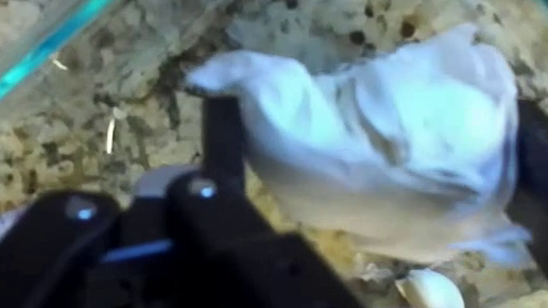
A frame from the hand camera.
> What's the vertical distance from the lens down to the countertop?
about 9.0 inches
